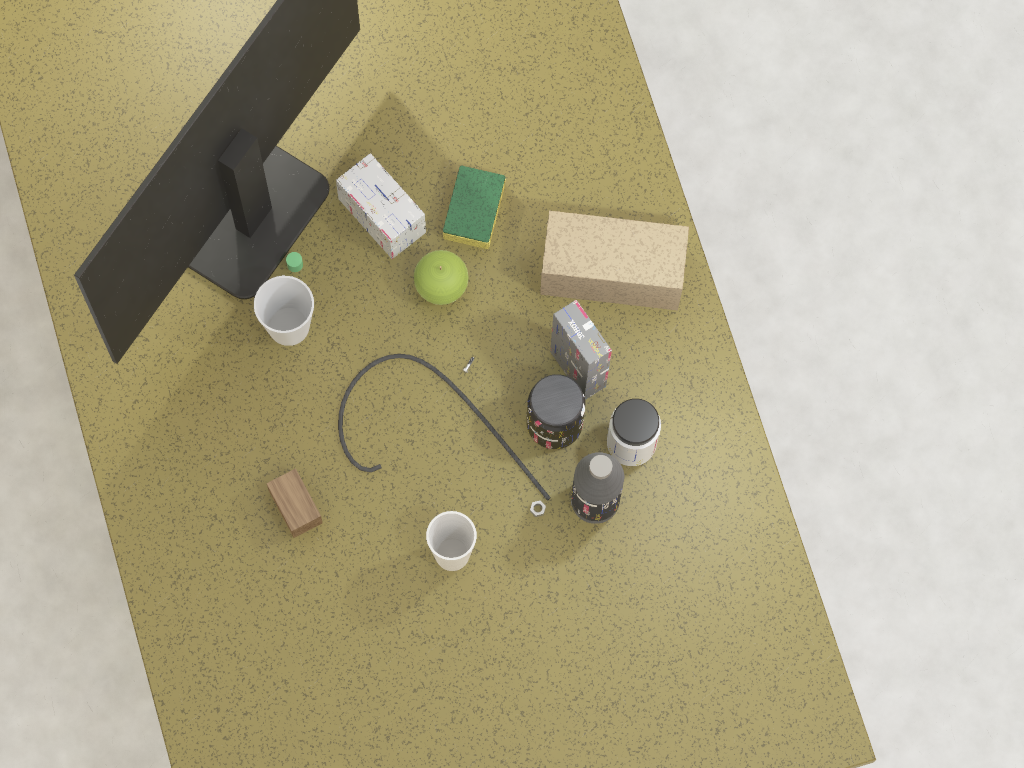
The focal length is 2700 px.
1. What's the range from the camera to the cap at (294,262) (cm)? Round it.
382 cm
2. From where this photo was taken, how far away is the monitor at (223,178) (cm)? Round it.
365 cm
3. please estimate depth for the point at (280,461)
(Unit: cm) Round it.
376 cm
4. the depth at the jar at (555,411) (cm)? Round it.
366 cm
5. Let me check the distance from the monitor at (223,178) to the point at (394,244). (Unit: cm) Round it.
28 cm
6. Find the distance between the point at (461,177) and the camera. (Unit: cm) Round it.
385 cm
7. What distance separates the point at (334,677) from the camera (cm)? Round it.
368 cm
